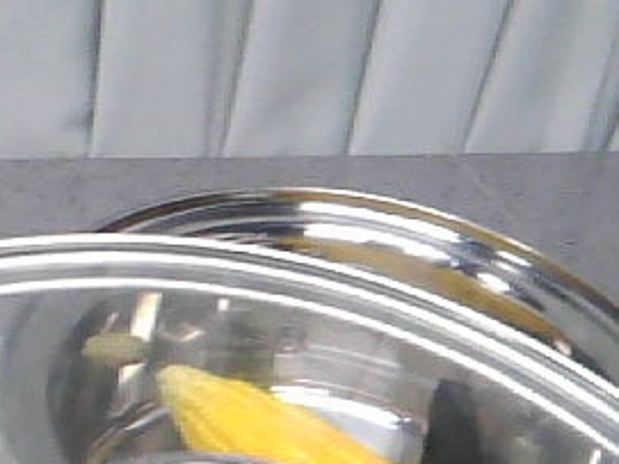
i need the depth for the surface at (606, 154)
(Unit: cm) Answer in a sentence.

Measured from the camera, the surface at (606, 154) is 89.3 centimeters away.

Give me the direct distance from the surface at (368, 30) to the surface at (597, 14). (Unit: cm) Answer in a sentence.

The Euclidean distance from the surface at (368, 30) to the surface at (597, 14) measures 17.2 centimeters.

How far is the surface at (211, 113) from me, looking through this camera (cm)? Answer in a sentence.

The camera is separated from the surface at (211, 113) by 76.5 centimeters.

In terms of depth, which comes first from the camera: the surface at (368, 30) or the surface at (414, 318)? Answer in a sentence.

Looking at the surface at (368, 30) and the surface at (414, 318), what sits nearer the lens is the surface at (414, 318).

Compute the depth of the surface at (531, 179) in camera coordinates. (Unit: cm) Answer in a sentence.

The camera is separated from the surface at (531, 179) by 83.6 centimeters.

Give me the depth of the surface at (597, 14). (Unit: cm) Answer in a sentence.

The estimated depth of the surface at (597, 14) from the camera is 82.9 centimeters.

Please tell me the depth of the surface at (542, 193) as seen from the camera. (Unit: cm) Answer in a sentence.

Along the camera's viewing axis, the surface at (542, 193) is 81.7 centimeters out.

